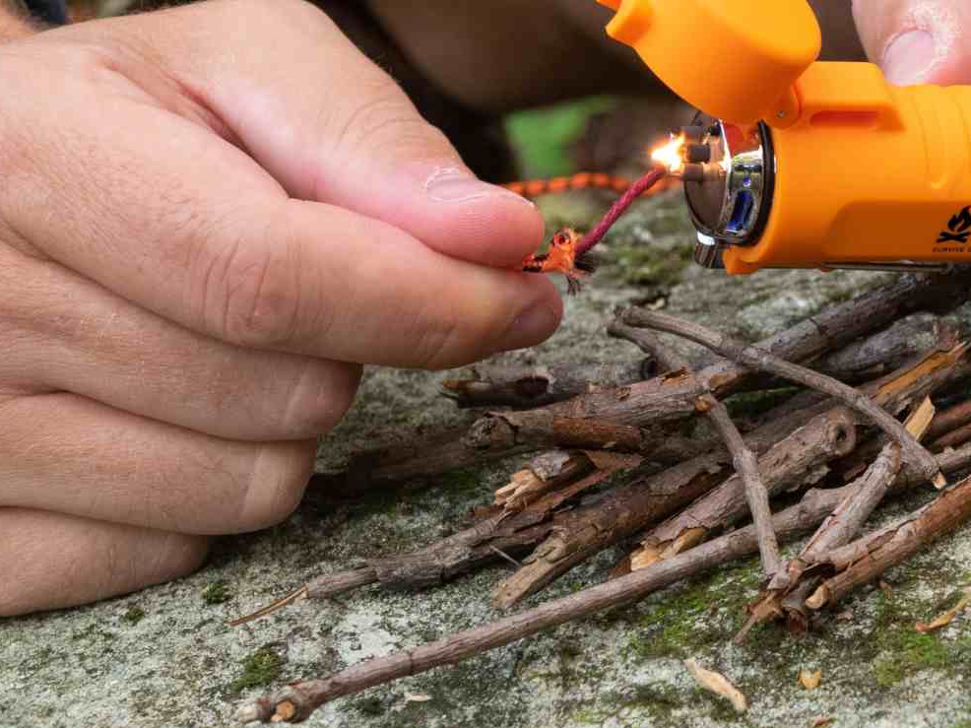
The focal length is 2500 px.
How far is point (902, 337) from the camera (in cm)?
51.3
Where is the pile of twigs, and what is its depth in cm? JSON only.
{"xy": [716, 470], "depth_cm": 47.9}
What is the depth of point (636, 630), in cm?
45.3
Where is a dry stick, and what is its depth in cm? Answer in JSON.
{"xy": [539, 617], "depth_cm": 44.0}
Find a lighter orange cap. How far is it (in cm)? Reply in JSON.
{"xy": [716, 25], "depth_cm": 42.7}
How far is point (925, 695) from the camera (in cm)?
42.1
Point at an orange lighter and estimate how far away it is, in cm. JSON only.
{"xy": [838, 129], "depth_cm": 45.6}
